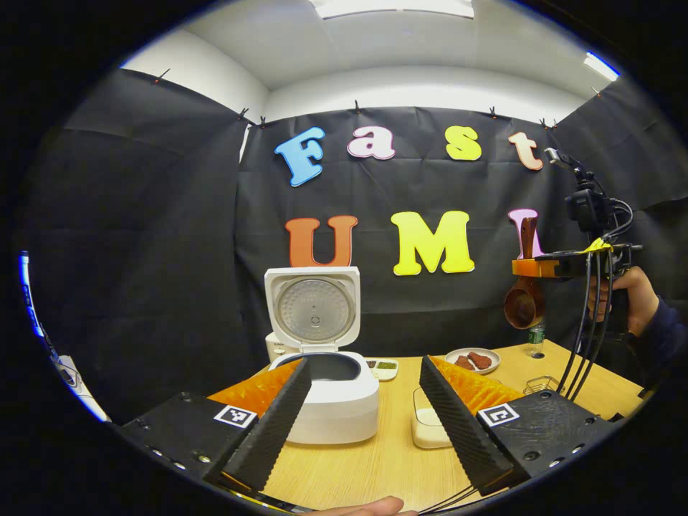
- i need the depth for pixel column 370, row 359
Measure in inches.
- 28.3 in
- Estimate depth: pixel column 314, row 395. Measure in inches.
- 11.0 in
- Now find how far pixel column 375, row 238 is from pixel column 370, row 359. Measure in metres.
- 0.512 m
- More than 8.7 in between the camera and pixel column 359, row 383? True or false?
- true
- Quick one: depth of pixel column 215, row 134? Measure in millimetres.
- 803 mm
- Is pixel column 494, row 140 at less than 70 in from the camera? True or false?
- true
